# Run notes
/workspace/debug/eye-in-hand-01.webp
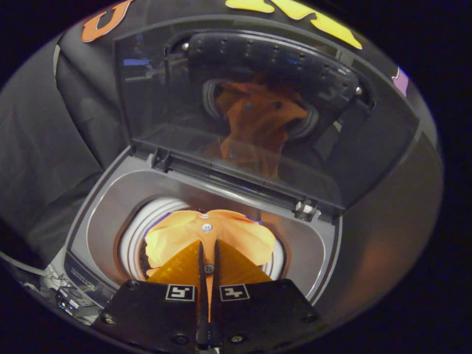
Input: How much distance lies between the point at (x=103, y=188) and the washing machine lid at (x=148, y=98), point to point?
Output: 16.1 cm
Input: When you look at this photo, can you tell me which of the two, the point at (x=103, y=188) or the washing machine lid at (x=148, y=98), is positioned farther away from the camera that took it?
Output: The point at (x=103, y=188)
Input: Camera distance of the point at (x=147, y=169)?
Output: 19.8 cm
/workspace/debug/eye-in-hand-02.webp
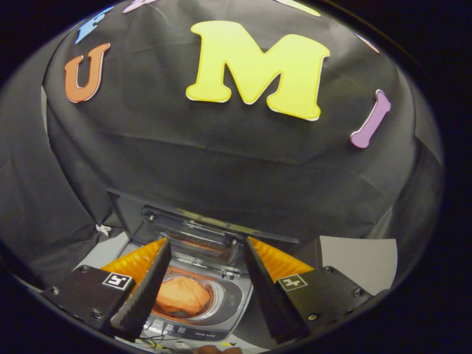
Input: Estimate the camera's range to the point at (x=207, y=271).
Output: 34.2 cm
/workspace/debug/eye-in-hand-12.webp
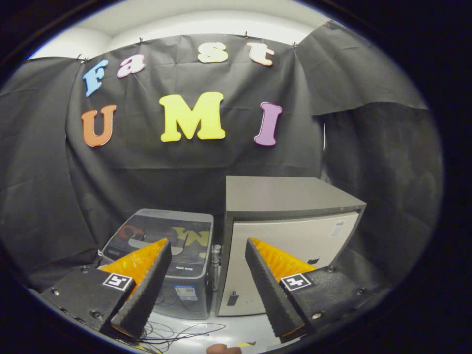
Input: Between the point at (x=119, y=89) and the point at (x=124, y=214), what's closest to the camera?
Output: The point at (x=119, y=89)
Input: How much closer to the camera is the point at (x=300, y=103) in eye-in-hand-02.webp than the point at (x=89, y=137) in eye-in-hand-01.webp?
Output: 21.2 cm
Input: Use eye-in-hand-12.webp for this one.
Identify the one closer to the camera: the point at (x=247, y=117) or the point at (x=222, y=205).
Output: The point at (x=247, y=117)
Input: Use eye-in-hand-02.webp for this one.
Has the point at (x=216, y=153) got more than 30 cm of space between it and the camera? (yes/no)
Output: Yes
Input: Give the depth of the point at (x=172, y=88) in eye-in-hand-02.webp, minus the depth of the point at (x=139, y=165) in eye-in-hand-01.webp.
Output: 12.9 cm
